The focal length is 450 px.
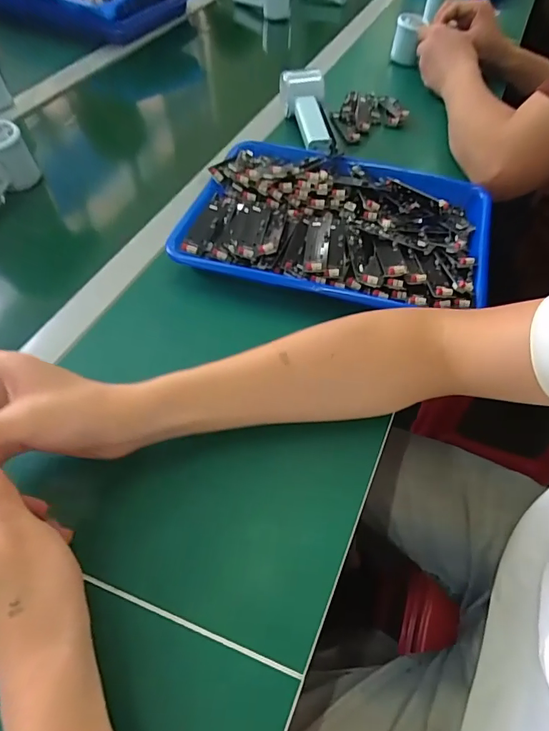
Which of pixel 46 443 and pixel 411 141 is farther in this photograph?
pixel 411 141

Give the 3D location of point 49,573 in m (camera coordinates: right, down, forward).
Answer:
(-0.124, 0.119, 0.258)

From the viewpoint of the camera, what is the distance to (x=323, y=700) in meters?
0.389

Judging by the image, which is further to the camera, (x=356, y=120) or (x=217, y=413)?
(x=356, y=120)

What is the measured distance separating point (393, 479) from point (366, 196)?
345 mm

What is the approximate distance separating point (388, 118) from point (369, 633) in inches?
31.65

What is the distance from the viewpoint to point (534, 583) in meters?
0.341

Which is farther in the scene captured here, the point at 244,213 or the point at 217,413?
the point at 244,213

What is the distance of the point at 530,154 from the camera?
0.522 meters

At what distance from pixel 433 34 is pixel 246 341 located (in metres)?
0.594

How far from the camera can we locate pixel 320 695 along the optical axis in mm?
392

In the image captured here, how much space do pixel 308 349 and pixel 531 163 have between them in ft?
1.335

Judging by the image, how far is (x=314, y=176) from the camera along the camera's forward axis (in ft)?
1.692

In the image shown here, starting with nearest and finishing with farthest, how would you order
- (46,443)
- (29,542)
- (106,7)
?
(29,542) → (46,443) → (106,7)

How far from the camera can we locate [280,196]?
0.534m

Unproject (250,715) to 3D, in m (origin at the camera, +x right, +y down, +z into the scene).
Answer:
(-0.013, 0.212, 0.256)

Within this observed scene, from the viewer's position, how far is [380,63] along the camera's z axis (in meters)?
0.892

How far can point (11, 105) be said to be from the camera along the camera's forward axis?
2.378 ft

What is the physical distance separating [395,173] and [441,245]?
5.17 inches

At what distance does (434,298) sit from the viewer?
1.396 feet

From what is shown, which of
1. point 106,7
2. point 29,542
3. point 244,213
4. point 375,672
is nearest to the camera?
point 29,542

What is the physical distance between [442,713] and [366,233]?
47.9 centimetres

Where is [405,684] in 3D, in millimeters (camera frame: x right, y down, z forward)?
(133, 318, 409)
